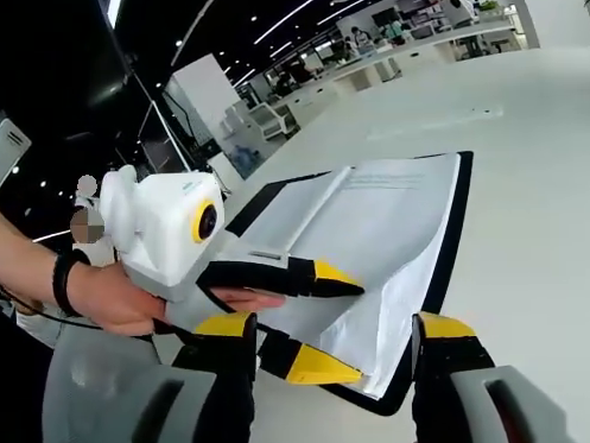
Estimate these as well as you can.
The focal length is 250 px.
the surface at (312, 144) observed depth ... 69.6cm
the surface at (259, 227) vs the surface at (378, 220) depth delta ... 18.7cm
3D distance between the surface at (198, 305) and the surface at (378, 220) ... 20.3cm
the surface at (378, 355) camera depth ... 15.1cm
